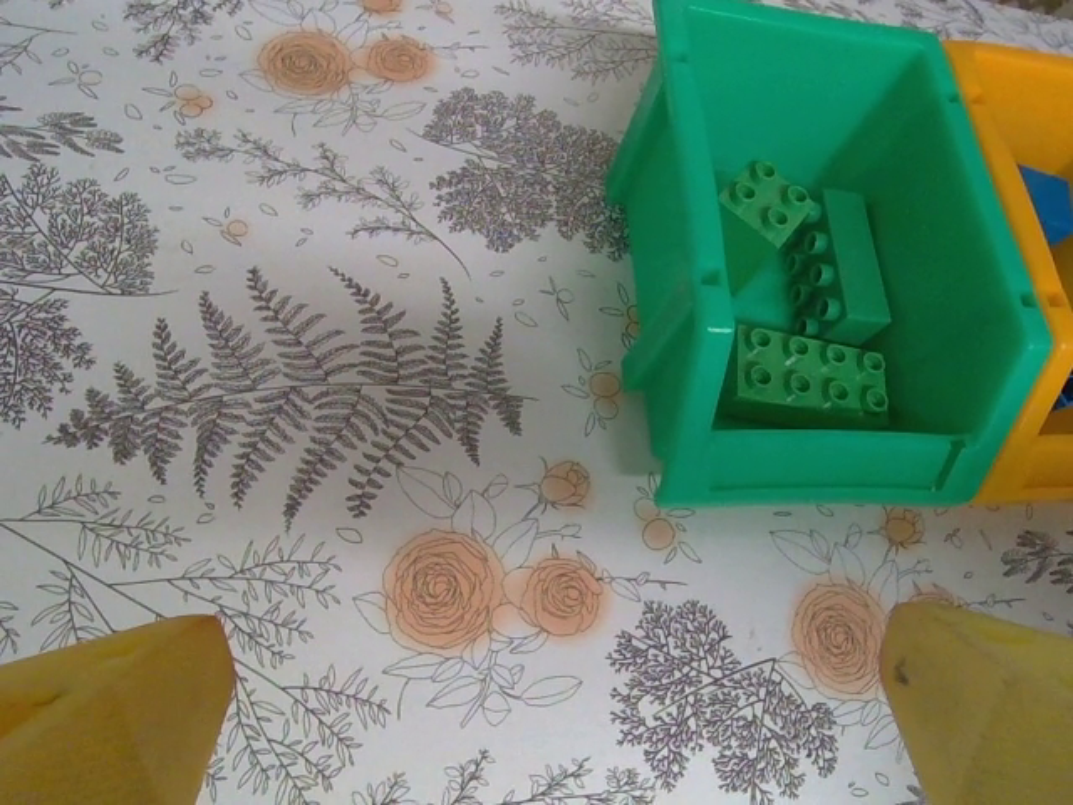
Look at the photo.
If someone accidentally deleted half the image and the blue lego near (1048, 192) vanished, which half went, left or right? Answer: right
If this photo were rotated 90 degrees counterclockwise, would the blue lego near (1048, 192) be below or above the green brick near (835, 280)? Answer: above
